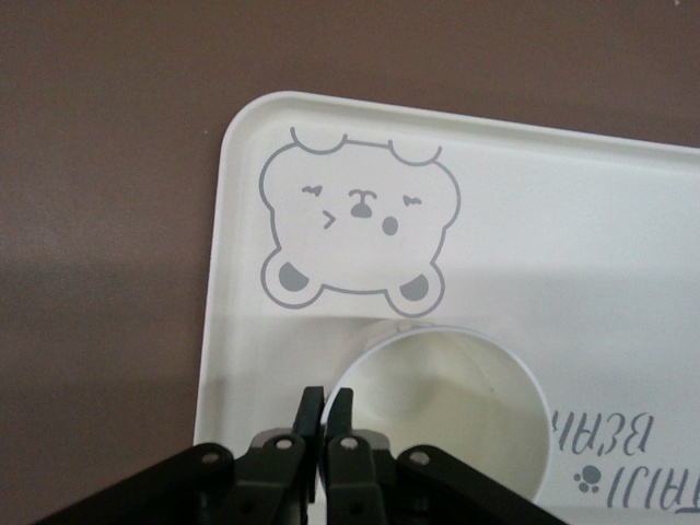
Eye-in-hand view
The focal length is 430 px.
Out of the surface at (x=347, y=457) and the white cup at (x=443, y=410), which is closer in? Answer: surface at (x=347, y=457)
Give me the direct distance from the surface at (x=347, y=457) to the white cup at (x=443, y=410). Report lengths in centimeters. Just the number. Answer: 10.6
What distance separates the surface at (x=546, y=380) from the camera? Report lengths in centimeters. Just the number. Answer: 22.8
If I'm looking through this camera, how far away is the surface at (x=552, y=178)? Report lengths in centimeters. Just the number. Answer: 22.8
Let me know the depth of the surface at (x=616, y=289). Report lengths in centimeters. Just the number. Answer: 23.3
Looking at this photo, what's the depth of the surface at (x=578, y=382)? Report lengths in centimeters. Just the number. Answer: 23.0
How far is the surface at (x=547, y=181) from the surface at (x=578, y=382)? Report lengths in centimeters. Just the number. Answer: 11.1
